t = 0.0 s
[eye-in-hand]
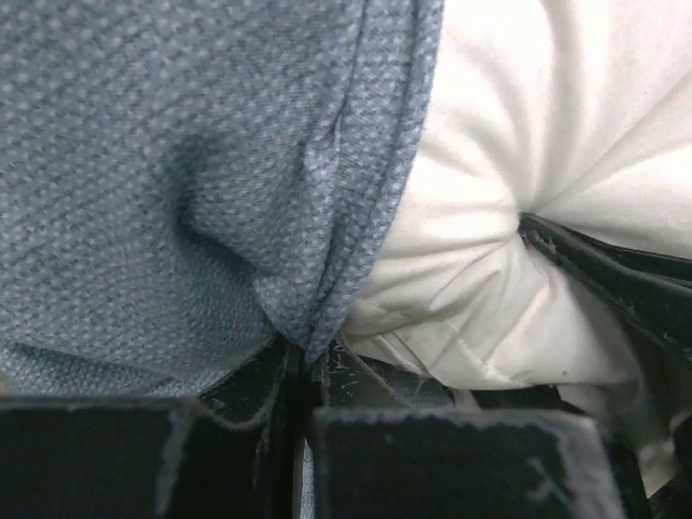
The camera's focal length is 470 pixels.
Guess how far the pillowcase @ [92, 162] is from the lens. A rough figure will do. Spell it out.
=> eight centimetres
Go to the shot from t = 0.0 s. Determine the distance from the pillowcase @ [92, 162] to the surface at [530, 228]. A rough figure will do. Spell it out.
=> thirteen centimetres
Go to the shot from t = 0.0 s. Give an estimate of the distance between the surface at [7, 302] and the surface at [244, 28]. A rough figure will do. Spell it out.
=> seven centimetres
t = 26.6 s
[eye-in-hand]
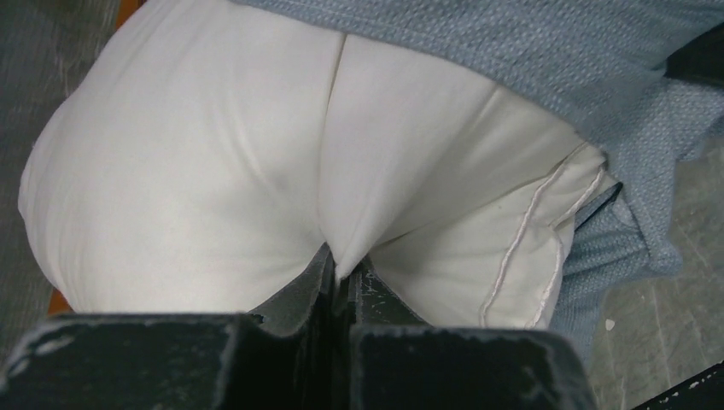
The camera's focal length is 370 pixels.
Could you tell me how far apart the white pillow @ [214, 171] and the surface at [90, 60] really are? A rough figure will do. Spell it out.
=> thirty-six centimetres
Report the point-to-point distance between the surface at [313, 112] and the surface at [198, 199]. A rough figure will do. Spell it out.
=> six centimetres
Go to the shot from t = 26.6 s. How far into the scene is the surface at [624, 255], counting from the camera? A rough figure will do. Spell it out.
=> twenty centimetres
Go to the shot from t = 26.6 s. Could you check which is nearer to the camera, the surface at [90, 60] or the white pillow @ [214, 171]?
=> the white pillow @ [214, 171]
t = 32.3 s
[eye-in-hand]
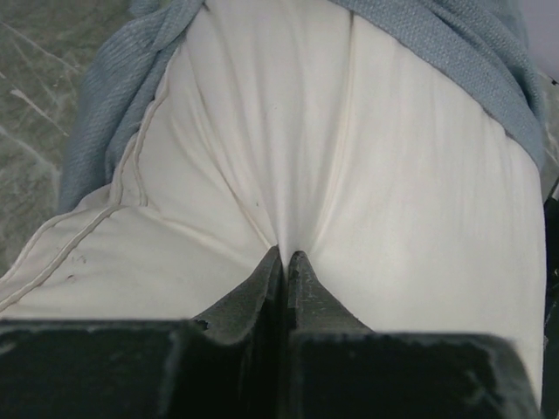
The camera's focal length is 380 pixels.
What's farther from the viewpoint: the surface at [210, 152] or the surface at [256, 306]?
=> the surface at [210, 152]
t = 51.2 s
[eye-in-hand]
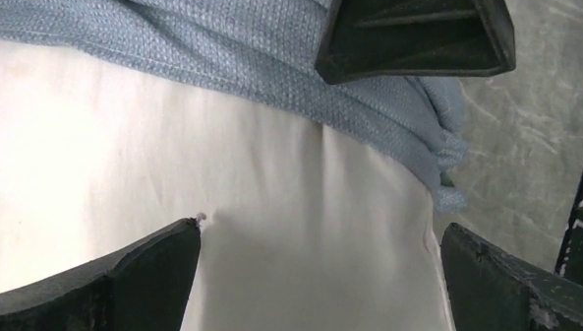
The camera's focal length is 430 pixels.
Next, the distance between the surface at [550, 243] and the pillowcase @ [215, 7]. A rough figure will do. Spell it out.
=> thirty-one centimetres
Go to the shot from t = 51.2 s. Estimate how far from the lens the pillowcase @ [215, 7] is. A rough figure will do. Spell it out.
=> eighteen centimetres
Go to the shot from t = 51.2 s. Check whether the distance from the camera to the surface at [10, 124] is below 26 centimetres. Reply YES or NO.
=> YES
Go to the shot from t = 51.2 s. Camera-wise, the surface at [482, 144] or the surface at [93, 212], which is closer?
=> the surface at [93, 212]
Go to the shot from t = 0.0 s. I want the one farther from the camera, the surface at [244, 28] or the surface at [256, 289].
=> the surface at [256, 289]
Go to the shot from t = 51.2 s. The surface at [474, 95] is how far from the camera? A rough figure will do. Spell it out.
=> thirty-eight centimetres
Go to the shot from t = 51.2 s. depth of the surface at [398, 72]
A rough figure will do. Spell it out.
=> sixteen centimetres
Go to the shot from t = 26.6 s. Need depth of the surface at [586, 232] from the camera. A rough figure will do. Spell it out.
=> twenty-one centimetres
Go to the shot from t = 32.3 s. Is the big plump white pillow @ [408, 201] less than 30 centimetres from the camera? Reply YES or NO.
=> YES
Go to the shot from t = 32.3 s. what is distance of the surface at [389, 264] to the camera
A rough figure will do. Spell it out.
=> seventeen centimetres
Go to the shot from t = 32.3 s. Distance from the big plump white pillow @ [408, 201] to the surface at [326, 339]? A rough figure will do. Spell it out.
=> sixteen centimetres
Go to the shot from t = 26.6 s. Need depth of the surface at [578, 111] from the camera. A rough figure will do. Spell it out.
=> fourteen centimetres
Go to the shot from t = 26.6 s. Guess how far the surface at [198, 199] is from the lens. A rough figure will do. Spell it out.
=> fifteen centimetres
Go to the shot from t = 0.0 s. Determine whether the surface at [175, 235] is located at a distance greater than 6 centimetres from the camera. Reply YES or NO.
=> YES
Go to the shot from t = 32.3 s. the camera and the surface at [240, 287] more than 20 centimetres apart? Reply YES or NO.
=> NO
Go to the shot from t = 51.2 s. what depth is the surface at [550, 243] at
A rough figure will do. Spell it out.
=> thirty-three centimetres
